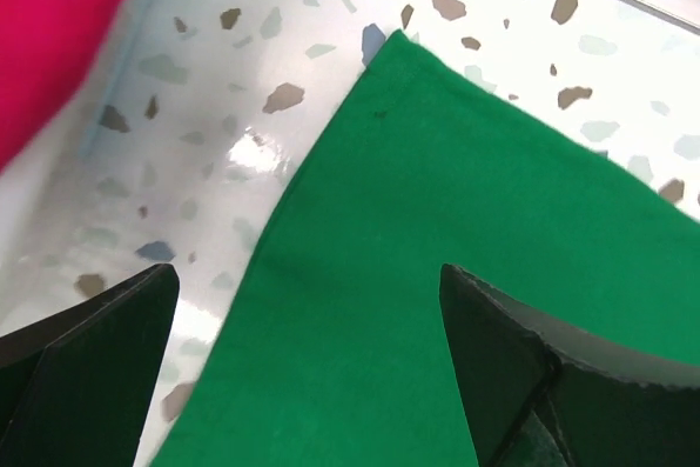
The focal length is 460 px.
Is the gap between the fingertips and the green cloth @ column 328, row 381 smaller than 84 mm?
nope
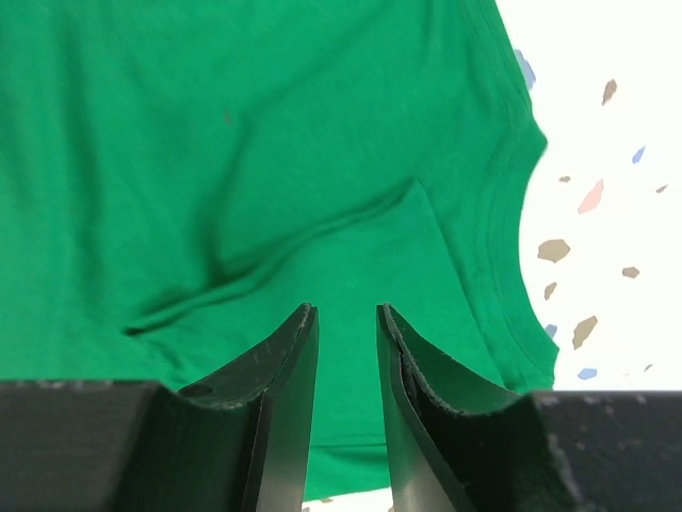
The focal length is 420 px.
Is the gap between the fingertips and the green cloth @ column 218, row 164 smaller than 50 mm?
nope
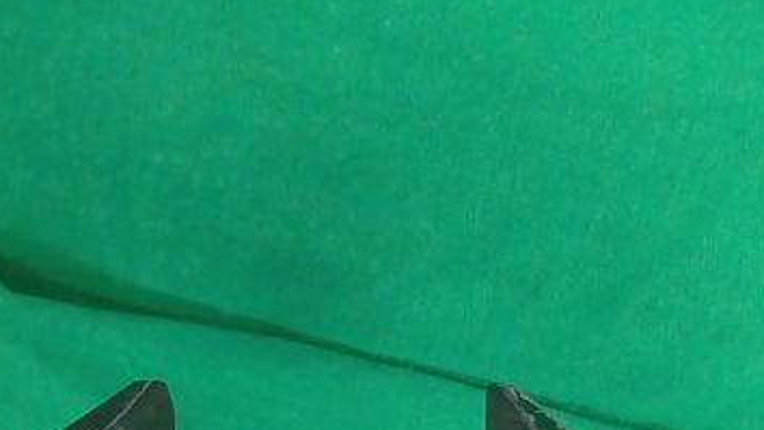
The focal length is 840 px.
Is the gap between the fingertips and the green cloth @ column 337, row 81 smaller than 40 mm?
nope
